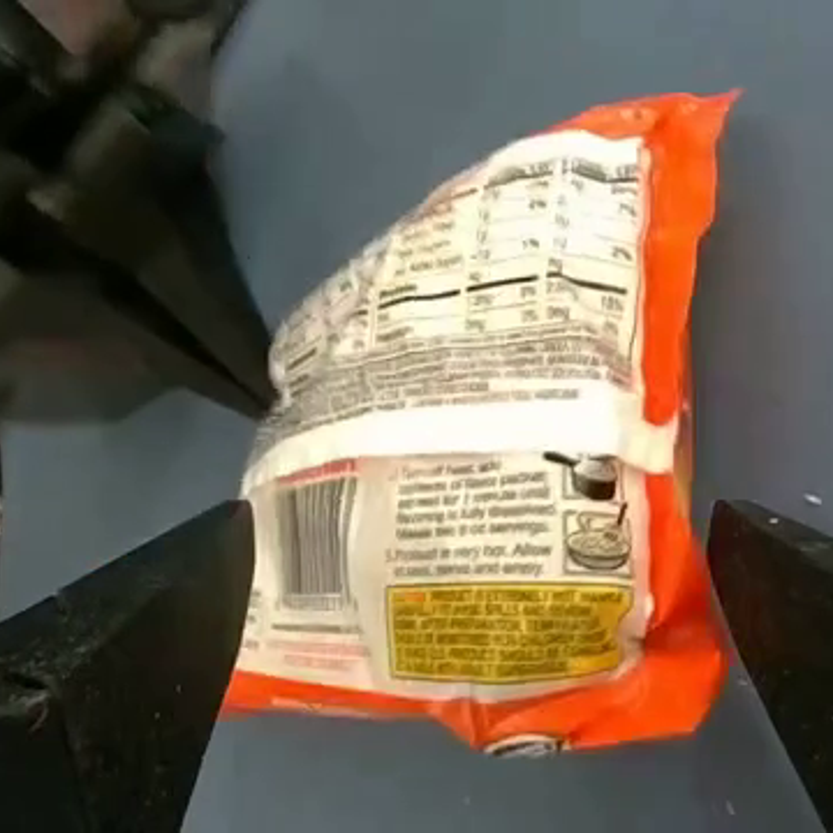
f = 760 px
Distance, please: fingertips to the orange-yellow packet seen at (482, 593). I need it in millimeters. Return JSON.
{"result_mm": 12}
